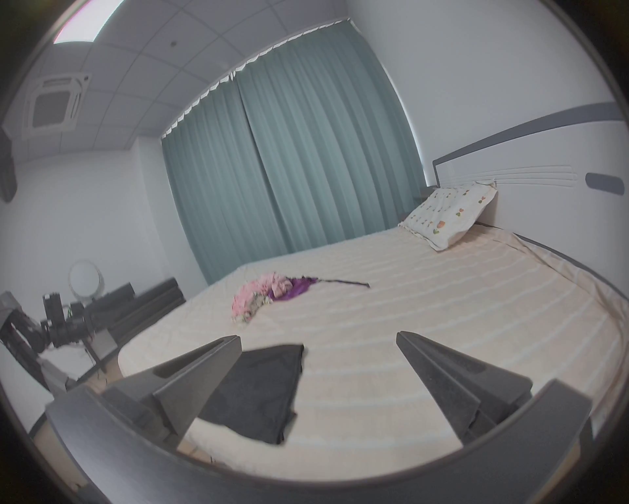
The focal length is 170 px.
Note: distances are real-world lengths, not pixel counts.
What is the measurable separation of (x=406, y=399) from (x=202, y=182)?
2.728 metres

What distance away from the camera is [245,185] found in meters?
1.844

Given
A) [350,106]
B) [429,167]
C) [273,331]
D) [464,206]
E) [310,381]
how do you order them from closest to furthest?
[310,381] → [273,331] → [464,206] → [429,167] → [350,106]

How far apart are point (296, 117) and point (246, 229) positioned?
4.607 feet

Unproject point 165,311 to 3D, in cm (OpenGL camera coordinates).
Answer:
(-203.1, -80.8, -178.9)

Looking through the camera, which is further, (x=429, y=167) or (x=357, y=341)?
(x=429, y=167)

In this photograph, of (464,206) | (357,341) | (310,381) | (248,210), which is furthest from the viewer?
(248,210)

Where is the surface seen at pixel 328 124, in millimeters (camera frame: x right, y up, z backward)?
(138, 1264, -1443)

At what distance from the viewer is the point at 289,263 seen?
130.2cm

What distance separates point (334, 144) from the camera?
1.494 metres

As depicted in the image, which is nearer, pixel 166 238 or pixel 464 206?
pixel 464 206

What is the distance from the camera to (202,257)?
2375 mm

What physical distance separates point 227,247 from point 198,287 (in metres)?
0.928

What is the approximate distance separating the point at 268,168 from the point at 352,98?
1.137 meters

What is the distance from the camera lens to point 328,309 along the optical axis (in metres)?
0.557

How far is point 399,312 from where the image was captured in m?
0.425

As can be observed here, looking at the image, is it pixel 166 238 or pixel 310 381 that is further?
pixel 166 238

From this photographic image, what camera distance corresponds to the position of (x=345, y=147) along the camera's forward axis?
1481mm

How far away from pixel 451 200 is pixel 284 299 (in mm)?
997

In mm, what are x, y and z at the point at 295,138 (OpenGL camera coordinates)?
(-189, 1180, -1556)

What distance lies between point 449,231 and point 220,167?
2.373 m

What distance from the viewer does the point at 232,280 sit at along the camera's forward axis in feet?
4.387

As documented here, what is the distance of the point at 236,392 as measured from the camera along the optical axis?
0.295 metres
